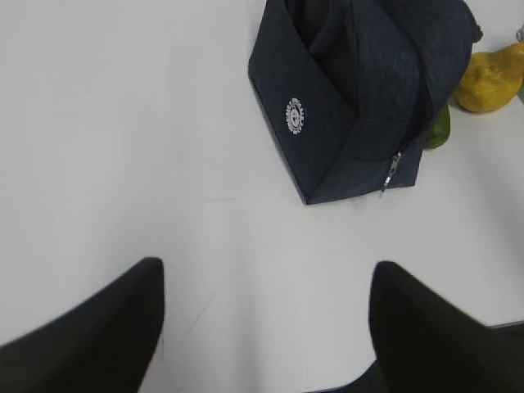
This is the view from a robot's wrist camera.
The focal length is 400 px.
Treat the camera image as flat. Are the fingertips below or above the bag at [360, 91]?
Below
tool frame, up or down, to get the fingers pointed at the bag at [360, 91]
up
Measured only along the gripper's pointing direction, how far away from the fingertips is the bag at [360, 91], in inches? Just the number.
3.6
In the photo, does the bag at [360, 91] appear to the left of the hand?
No
